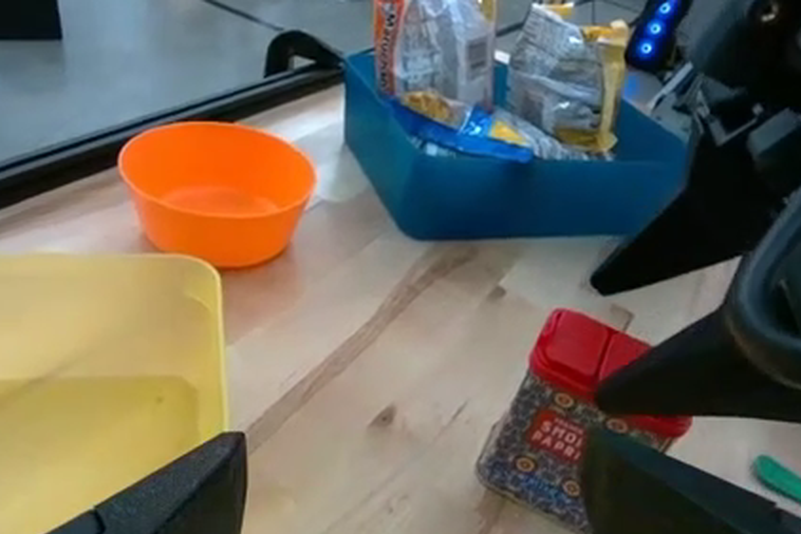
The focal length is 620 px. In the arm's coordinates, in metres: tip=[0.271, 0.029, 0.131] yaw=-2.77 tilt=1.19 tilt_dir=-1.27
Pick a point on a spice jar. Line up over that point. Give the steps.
Spice jar: pixel (566, 436)
Where the gripper would land: below the image
Gap right in the image ~ 0.095 m
Gap up in the image ~ 0.099 m
Image right, in the arm's axes = (cos(yaw), sin(yaw)) = (cos(-2.77), sin(-2.77)) = (-0.932, -0.363)
Image up, in the arm's axes = (-sin(yaw), cos(yaw)) = (0.363, -0.932)
Move = gap right * image right + gap up * image up = 0.095 * (-0.932, -0.363) + 0.099 * (0.363, -0.932) = (-0.053, -0.127) m
Target = tip + move = (0.271, 0.029) + (-0.053, -0.127) = (0.218, -0.098) m
Distance to move = sqrt((-0.053)**2 + (-0.127)**2) = 0.138 m
Lined up before the move (within 0.02 m)? 0.138 >= 0.02, so no
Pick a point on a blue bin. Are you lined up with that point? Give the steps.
Blue bin: pixel (509, 181)
Where the gripper would land: below the image
Gap right in the image ~ 0.110 m
Gap up in the image ~ 0.321 m
Image right, in the arm's axes = (cos(yaw), sin(yaw)) = (cos(-2.77), sin(-2.77)) = (-0.932, -0.363)
Image up, in the arm's axes = (-sin(yaw), cos(yaw)) = (0.363, -0.932)
Move = gap right * image right + gap up * image up = 0.110 * (-0.932, -0.363) + 0.321 * (0.363, -0.932) = (0.014, -0.339) m
Target = tip + move = (0.271, 0.029) + (0.014, -0.339) = (0.285, -0.310) m
Distance to move = sqrt(0.014**2 + (-0.339)**2) = 0.339 m
Lined up (within 0.02 m)? 0.339 >= 0.02, so no
